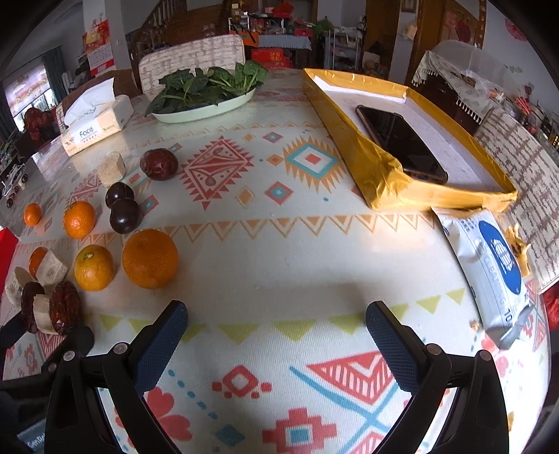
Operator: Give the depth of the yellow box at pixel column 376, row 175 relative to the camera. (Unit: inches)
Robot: 5.3 inches
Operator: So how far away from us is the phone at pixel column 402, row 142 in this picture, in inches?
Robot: 7.7 inches
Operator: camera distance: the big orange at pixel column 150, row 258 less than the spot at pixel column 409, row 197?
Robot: yes
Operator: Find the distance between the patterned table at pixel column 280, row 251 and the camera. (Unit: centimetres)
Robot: 13.6 centimetres
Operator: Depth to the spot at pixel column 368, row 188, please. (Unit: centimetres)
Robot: 14.9 centimetres
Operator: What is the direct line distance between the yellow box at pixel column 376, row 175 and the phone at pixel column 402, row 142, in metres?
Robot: 0.118 metres
